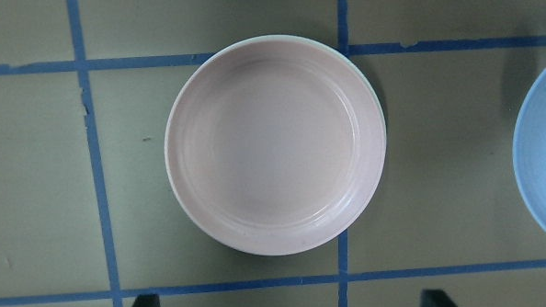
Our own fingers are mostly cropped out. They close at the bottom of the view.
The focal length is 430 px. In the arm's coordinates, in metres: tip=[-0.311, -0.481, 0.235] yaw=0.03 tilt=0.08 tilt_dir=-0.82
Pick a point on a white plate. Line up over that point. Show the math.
White plate: pixel (275, 146)
Spot straight below the gripper: (255, 164)
Gap right in the picture ≈ 0.020 m
Gap up in the picture ≈ 0.017 m
Picture right, in the arm's axes = (cos(yaw), sin(yaw)) = (cos(0.03), sin(0.03)) = (1.000, 0.030)
Picture up, in the arm's axes = (-sin(yaw), cos(yaw)) = (-0.030, 1.000)
Move = gap right × picture right + gap up × picture up = 0.020 × (1.000, 0.030) + 0.017 × (-0.030, 1.000) = (0.019, 0.018) m
Goal = tip + move = (-0.311, -0.481) + (0.019, 0.018) = (-0.292, -0.463) m
Length of the move = √(0.019² + 0.018²) = 0.026 m
Lined up before the move (within 0.02 m)? 0.026 ≥ 0.02, so no
